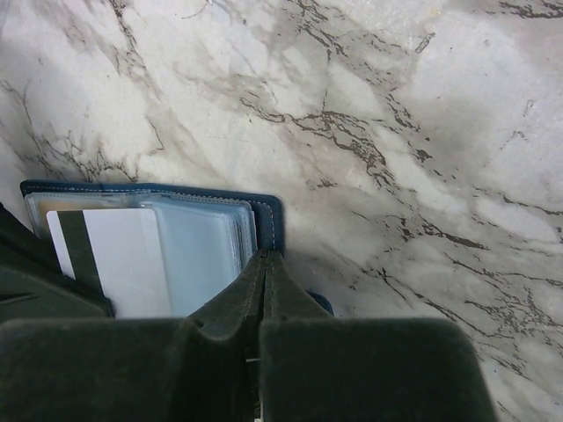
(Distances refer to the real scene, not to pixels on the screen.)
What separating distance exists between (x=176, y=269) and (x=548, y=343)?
15.2cm

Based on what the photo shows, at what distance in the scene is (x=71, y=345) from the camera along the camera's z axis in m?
0.032

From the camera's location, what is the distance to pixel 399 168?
0.390ft

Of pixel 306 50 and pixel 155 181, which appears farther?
pixel 155 181

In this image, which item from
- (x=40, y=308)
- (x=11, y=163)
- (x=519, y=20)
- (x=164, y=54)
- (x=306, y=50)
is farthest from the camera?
(x=11, y=163)

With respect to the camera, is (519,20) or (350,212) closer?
(519,20)

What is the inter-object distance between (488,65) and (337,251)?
0.081 metres

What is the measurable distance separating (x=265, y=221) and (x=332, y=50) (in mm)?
70

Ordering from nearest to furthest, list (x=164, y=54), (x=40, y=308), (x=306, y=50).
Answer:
(x=306, y=50) < (x=164, y=54) < (x=40, y=308)

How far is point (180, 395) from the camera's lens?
0.036 meters

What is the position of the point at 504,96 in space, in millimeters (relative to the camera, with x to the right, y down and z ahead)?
(64, -34, 99)

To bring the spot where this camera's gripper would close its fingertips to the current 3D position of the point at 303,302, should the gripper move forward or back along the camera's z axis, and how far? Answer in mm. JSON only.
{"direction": "back", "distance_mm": 61}

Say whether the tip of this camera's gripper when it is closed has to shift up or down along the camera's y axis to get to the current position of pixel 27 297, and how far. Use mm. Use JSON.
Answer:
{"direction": "down", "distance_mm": 22}

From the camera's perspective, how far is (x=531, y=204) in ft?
0.343

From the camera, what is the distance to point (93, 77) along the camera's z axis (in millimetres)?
172

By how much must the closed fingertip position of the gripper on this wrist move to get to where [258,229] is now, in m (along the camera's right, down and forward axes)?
(-0.005, -0.012, -0.001)

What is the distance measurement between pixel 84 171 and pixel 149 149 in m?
0.057

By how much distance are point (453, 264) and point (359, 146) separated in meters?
0.053

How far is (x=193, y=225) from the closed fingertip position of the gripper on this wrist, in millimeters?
37

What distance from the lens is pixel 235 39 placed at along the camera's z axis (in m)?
0.132

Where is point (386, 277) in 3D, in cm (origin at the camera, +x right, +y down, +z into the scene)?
(4.0, 2.5, 13.3)

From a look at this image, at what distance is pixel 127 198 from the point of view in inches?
6.70

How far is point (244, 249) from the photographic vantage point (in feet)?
0.488

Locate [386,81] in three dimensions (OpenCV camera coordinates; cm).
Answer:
(3.4, -4.3, 11.2)

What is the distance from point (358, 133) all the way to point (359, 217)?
31 mm

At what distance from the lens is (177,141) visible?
6.29 inches

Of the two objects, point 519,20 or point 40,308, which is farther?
point 40,308
